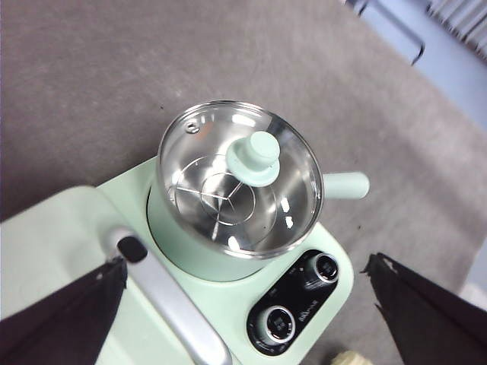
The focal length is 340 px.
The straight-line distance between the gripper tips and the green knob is 16 cm.
